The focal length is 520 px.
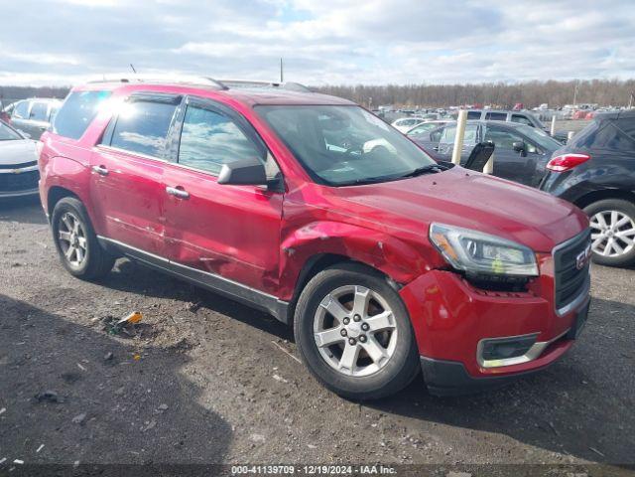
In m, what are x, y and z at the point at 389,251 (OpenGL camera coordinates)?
(0.40, -0.07, -2.87)

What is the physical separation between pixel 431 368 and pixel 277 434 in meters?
0.93

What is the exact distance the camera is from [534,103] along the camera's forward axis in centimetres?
7800

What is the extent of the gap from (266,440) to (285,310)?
919mm

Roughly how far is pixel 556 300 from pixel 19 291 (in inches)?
182

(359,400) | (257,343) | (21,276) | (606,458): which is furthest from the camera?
(21,276)

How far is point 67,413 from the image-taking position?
302cm

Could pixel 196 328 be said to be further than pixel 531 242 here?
Yes

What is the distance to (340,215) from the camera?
309 centimetres

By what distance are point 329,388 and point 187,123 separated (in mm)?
2305

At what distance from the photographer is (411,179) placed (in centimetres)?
362

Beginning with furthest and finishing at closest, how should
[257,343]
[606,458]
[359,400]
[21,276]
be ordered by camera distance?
[21,276], [257,343], [359,400], [606,458]

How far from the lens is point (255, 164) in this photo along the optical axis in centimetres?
333

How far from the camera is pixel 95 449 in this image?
272 centimetres

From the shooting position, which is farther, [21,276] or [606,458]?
[21,276]

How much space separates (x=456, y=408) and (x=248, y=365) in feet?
4.65

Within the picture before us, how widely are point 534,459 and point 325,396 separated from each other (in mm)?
1225

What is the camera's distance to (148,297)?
4820mm

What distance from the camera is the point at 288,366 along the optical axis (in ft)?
11.8

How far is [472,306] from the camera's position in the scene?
105 inches

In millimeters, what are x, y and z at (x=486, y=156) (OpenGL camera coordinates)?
(1635, 791, -5004)

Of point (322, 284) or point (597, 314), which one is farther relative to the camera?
point (597, 314)

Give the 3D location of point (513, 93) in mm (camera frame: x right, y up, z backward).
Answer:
(30049, 22137, -79375)
